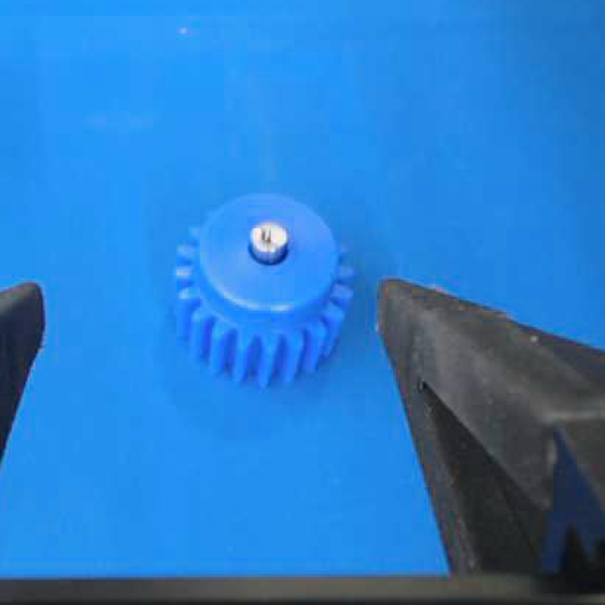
**Question:** how wide the small blue gear is? Tell me briefly.
**Answer:** About 0.062 m across.

